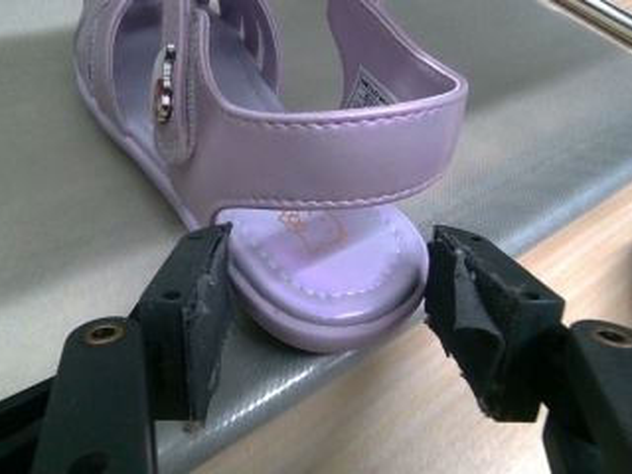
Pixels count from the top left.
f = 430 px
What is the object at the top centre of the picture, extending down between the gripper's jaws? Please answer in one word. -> Sandal
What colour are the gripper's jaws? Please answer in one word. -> Black
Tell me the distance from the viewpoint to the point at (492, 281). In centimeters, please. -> approximately 7.6 centimetres
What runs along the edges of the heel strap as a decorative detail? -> A line of stitching
